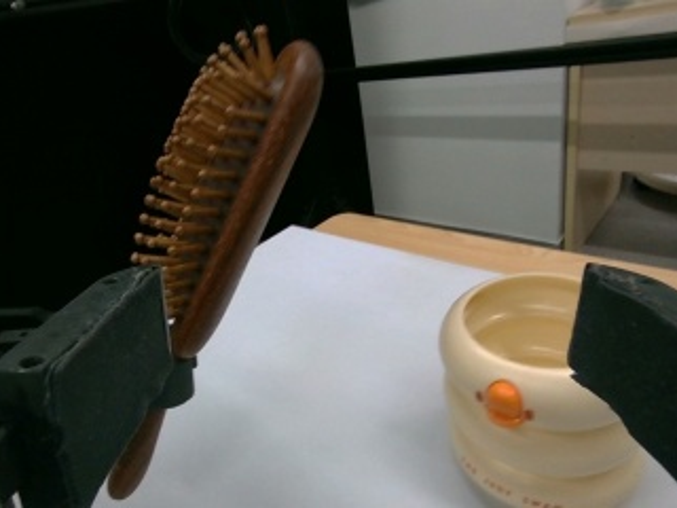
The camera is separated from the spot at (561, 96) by 126.3 cm.
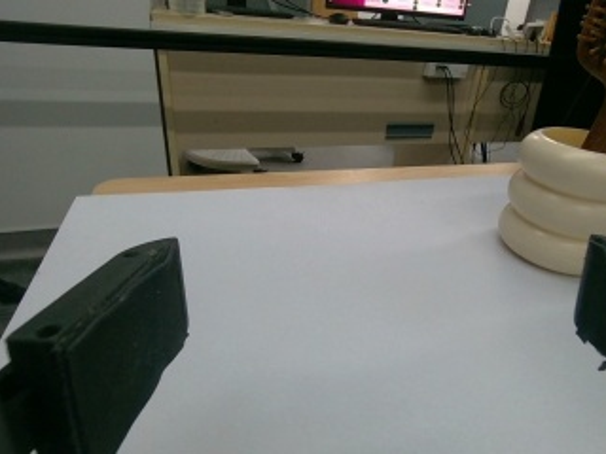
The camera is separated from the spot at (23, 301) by 25.9 cm.
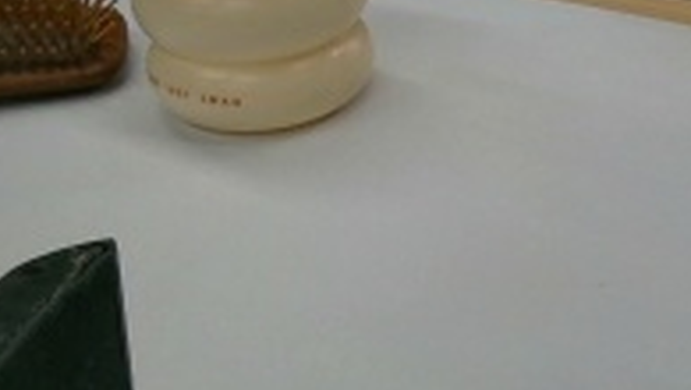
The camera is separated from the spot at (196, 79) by 32.2 cm.
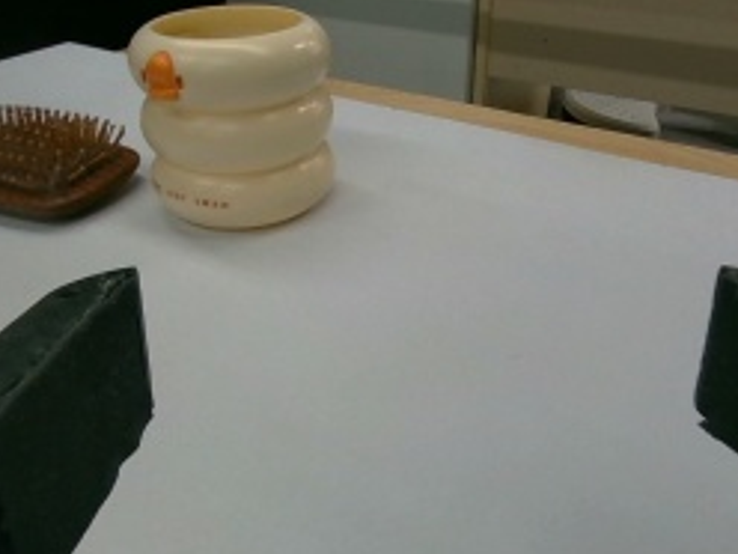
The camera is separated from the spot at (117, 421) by 8.6 cm.
